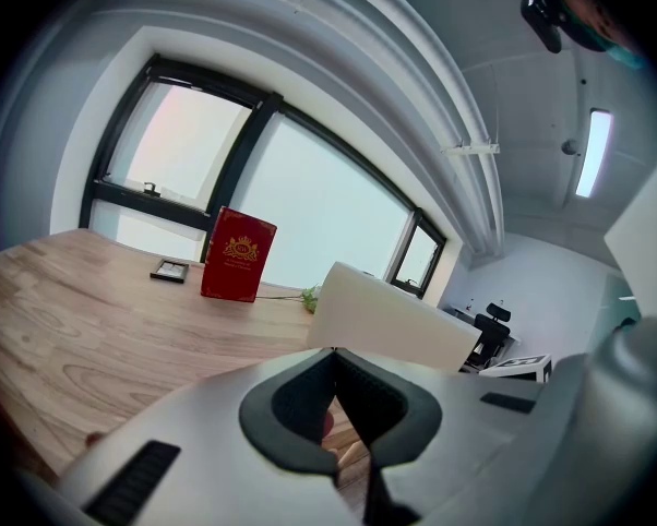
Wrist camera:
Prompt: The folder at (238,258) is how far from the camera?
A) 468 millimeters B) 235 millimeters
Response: A) 468 millimeters

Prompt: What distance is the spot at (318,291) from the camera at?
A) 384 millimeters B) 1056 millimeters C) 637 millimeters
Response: C) 637 millimeters

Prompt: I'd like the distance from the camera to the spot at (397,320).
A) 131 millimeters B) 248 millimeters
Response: B) 248 millimeters

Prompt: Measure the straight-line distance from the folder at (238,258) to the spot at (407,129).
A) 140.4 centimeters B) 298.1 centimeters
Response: A) 140.4 centimeters

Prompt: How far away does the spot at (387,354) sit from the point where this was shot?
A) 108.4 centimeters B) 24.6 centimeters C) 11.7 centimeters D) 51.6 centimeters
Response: B) 24.6 centimeters

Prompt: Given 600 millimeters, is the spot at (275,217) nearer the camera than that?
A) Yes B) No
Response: B) No

